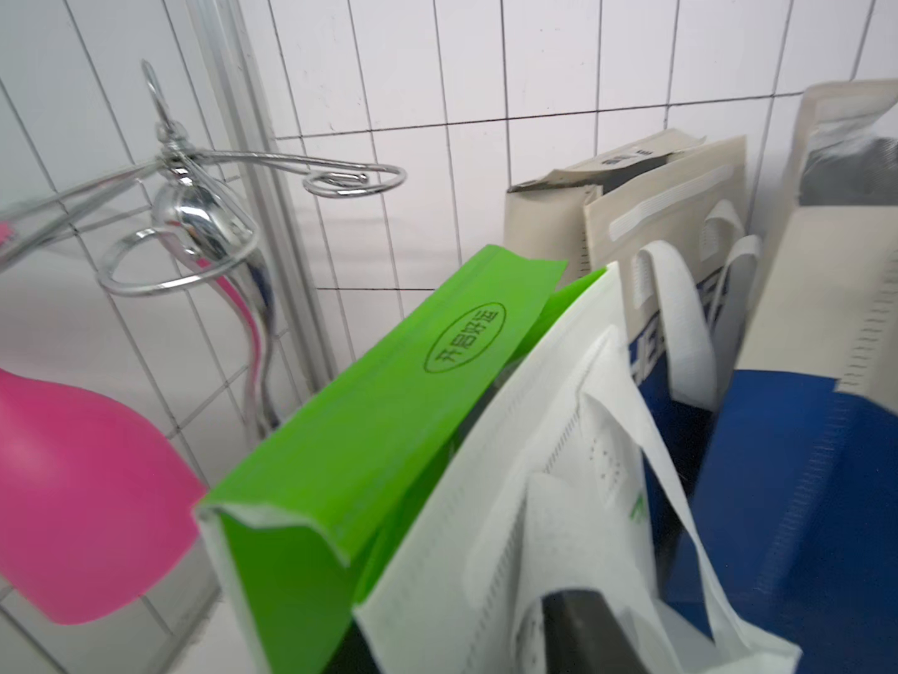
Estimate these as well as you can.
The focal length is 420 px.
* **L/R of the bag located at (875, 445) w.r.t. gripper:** right
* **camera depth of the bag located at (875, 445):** 17.6 cm
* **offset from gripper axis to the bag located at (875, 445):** right by 17.2 cm and down by 4.0 cm
